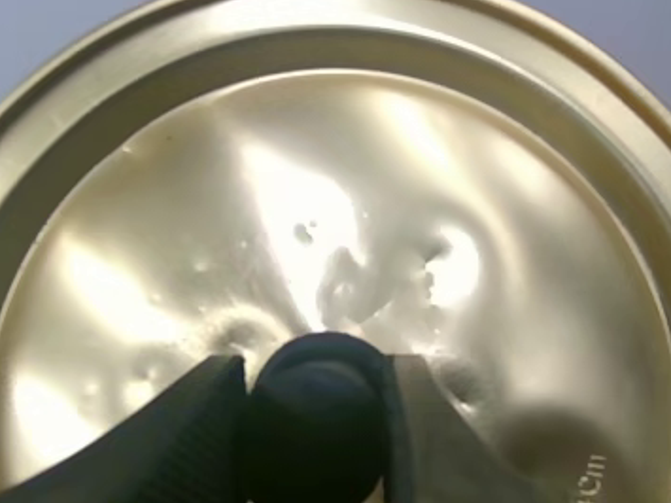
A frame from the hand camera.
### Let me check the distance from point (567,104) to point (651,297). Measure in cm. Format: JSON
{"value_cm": 4.1}

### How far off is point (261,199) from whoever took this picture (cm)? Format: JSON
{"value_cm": 14.9}

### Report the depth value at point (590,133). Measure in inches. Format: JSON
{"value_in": 5.3}

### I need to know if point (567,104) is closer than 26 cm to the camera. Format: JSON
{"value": true}

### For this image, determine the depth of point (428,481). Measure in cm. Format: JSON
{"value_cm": 7.6}

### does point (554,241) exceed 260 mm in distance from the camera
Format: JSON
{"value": false}

